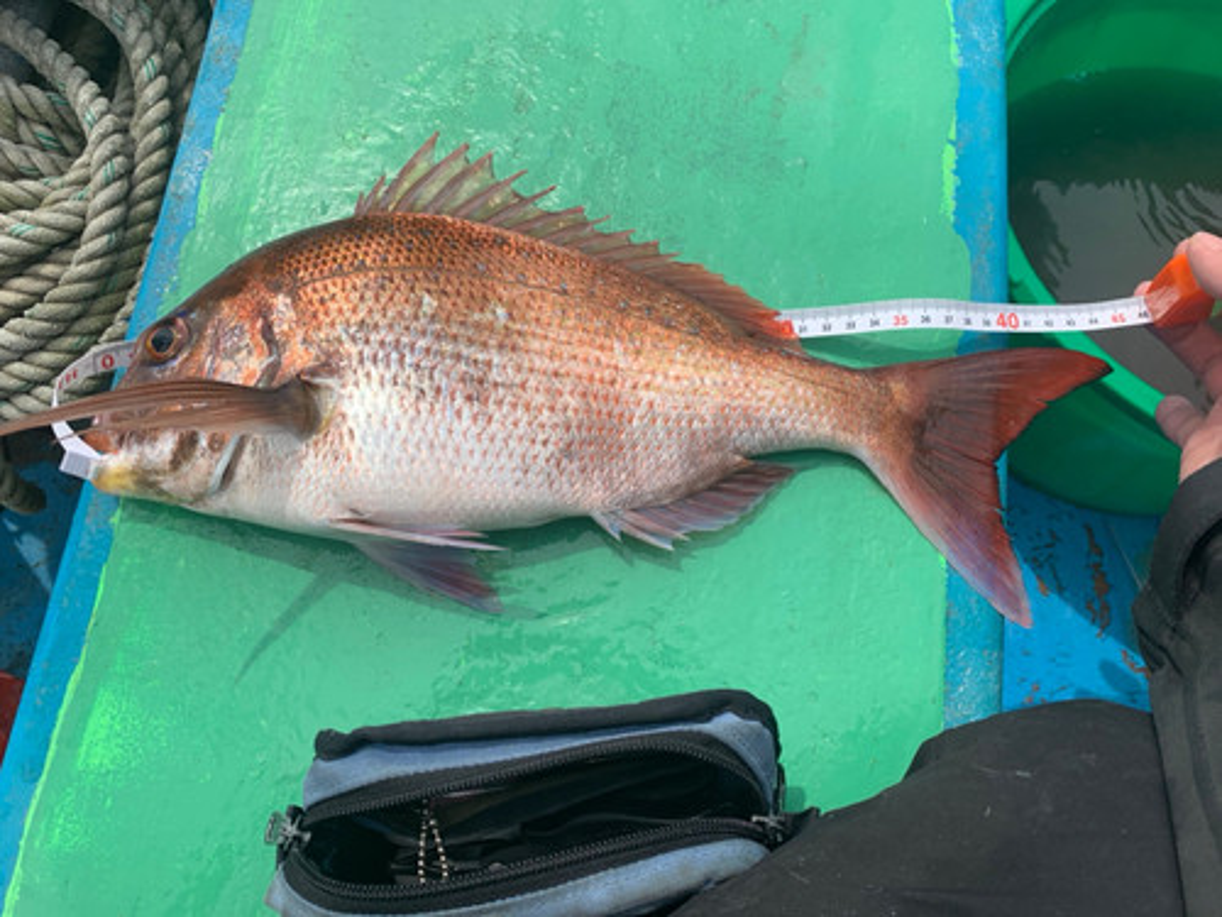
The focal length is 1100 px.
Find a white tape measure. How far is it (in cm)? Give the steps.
Pixel: (795, 316)
Opposite edges: (52, 404), (1137, 297)
Size in pixels = sqrt((1137 - 52)^2 + (404 - 297)^2) = 1090 px
True size ≈ 53.2 cm
Depth = focal length * true size / size in pixels = 1100 * 53.2 / 1090 = 53.7 cm
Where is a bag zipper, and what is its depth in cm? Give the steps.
Pixel: (526, 769)
Opposite edges: (306, 813), (731, 754)
Size in pixels = sqrt((731 - 306)^2 + (813 - 754)^2) = 429 px
True size ≈ 16.2 cm
Depth = focal length * true size / size in pixels = 1100 * 16.2 / 429 = 41.5 cm
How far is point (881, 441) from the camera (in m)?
0.510
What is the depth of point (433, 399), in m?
0.478
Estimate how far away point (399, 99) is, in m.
0.596
